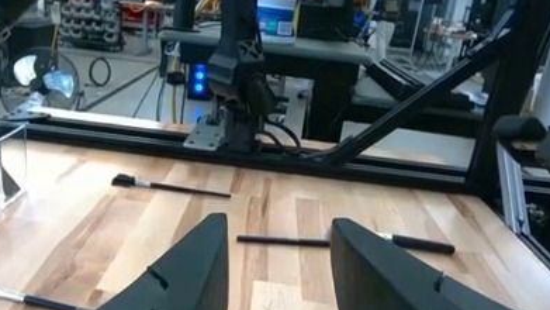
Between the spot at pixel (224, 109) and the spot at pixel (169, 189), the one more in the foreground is the spot at pixel (169, 189).
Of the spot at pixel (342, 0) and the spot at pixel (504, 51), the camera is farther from the spot at pixel (342, 0).
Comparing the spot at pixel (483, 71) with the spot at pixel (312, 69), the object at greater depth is the spot at pixel (312, 69).
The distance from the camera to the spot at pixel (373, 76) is 116.5 centimeters.
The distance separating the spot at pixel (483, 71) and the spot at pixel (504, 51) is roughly 4.2 centimeters.
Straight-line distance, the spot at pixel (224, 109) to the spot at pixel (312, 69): 35.0 centimeters.
